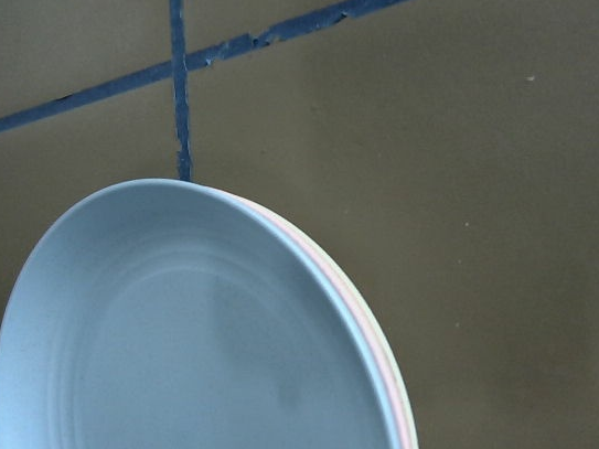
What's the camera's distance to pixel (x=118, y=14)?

The camera is 30.7 centimetres from pixel (x=118, y=14).

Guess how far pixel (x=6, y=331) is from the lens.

About 27.8 centimetres.

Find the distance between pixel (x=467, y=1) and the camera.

Pixel (x=467, y=1) sits about 20.9 centimetres away.

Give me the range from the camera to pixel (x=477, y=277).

I'd estimate 20.3 centimetres.

